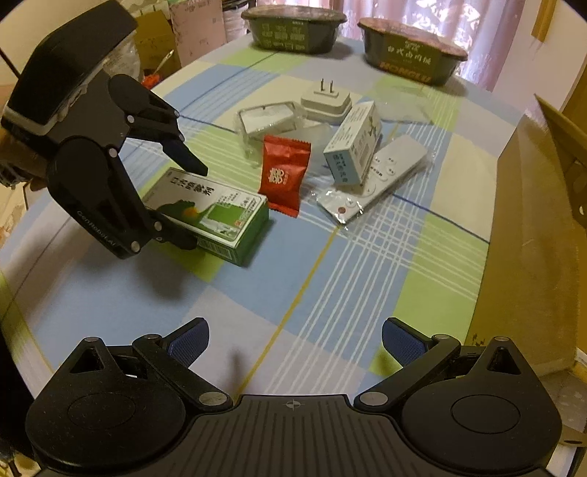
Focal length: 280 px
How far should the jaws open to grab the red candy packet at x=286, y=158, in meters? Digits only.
0.039
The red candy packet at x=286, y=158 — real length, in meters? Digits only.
0.069
